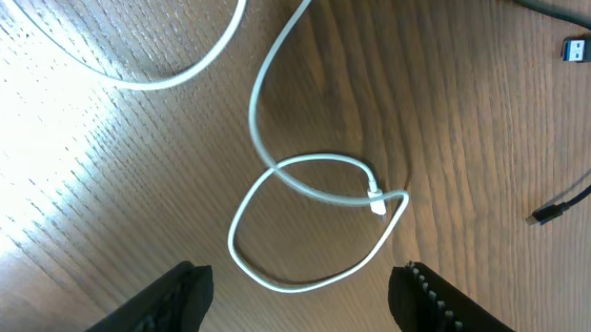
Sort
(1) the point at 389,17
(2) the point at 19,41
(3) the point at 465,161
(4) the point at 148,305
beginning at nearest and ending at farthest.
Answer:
(4) the point at 148,305, (2) the point at 19,41, (1) the point at 389,17, (3) the point at 465,161

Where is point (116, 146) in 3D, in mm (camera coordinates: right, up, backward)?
(-86, 9, -166)

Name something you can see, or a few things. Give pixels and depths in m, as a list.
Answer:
- USB plug (589, 49): 0.206 m
- small plug (542, 215): 0.274 m

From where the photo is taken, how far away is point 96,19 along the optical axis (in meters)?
0.139

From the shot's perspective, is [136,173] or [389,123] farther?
[389,123]

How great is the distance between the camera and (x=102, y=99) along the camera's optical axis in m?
0.154

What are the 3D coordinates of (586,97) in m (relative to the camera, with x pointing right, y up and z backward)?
(0.202, 0.048, -0.230)

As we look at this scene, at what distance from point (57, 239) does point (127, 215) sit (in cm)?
3.7

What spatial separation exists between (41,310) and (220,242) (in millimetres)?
108

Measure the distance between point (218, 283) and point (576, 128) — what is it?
27.6 centimetres

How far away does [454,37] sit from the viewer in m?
0.184

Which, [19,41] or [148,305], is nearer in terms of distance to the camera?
[148,305]

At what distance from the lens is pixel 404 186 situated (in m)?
0.225

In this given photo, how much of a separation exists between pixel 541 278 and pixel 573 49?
231 mm

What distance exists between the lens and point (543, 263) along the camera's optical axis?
1.033ft

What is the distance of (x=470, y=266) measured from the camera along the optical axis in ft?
0.939

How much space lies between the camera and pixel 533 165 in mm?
249

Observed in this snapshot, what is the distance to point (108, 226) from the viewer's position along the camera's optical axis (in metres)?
0.185
